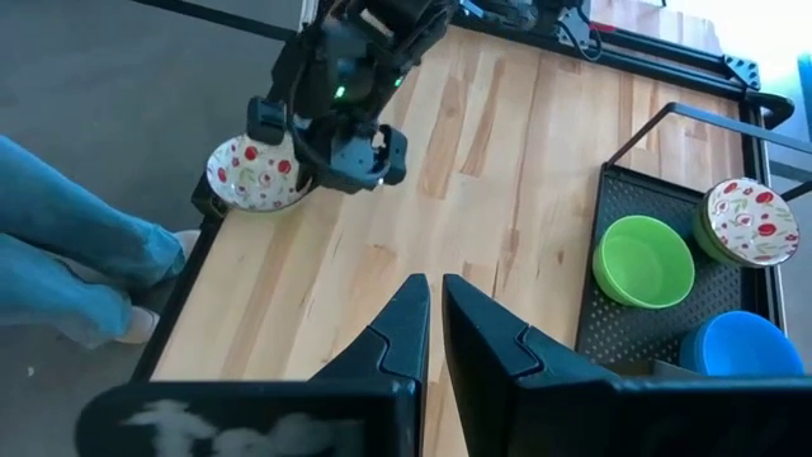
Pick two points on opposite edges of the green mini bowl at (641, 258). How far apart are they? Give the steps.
Physical span: about 12.6 cm
Edge pixels: (593, 262), (693, 262)
Span in the image = 693 - 593 = 100 px
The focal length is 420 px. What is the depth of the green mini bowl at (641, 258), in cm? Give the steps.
Depth = focal length * physical span / span in the image = 420 * 12.6 / 100 = 52.9 cm
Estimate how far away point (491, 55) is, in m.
0.692
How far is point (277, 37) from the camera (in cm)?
175.2
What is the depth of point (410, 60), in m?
0.370
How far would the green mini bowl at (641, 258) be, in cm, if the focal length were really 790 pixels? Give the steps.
Depth = focal length * physical span / span in the image = 790 * 12.6 / 100 = 99.5 cm
